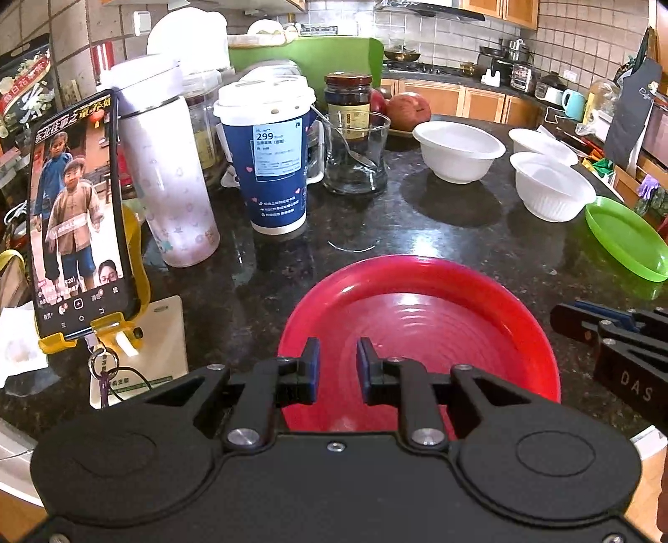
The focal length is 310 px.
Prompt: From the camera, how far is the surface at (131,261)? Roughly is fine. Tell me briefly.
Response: The depth of the surface at (131,261) is 15 cm.

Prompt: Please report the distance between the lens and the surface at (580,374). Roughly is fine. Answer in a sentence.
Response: Looking through the camera, the surface at (580,374) is about 18 cm away.

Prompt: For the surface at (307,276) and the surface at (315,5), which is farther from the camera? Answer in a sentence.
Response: Between the surface at (307,276) and the surface at (315,5), the greater distance from the camera belongs to the surface at (315,5).

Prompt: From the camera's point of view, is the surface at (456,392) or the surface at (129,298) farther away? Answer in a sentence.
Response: Given the surface at (129,298) and the surface at (456,392), the farther one from the lens is the surface at (129,298).

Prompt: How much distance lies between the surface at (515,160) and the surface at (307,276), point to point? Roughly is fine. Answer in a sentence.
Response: The straight-line distance between the surface at (515,160) and the surface at (307,276) is 30 cm.

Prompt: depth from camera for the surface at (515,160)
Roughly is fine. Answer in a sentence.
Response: By my estimate, the surface at (515,160) is 34 cm from the camera.

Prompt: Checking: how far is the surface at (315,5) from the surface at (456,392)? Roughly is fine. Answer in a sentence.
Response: The Euclidean distance from the surface at (315,5) to the surface at (456,392) measures 325 cm.

